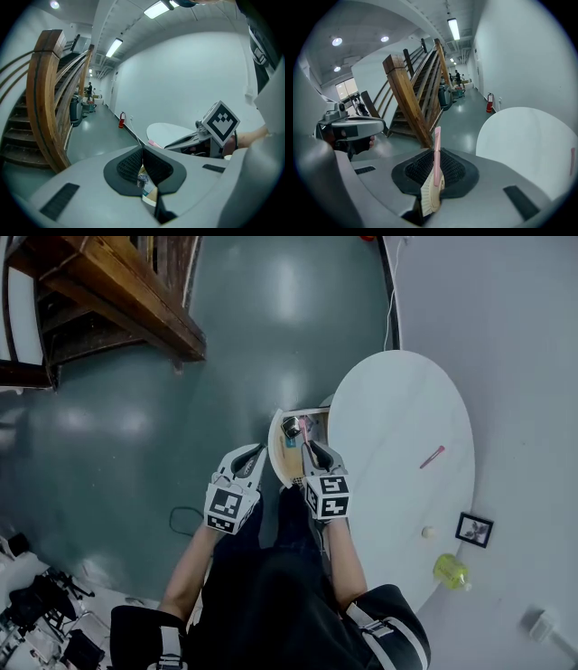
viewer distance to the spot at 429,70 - 1.15 metres.
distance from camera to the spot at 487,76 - 1.53 metres.
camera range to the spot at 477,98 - 2.44 metres.
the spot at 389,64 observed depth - 0.46 metres.
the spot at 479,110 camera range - 1.68 metres.
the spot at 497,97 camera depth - 1.10 metres.
